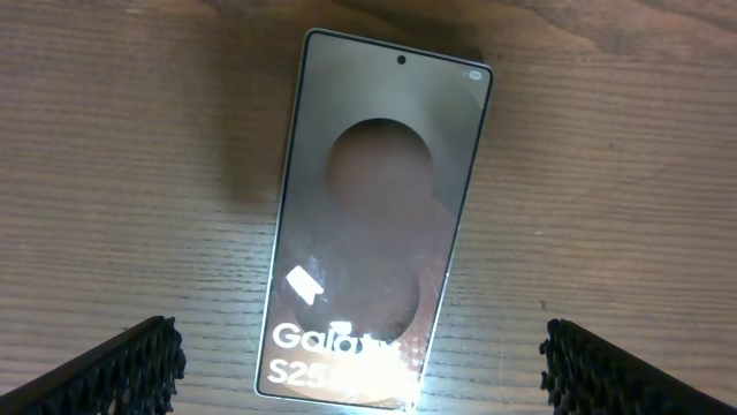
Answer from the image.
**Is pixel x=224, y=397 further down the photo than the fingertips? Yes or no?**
yes

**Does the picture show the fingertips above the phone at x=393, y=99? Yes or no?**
no

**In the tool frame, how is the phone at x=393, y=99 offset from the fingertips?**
right 0.9 cm, up 4.5 cm, forward 8.2 cm

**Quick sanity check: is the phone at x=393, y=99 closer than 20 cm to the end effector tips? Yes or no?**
yes

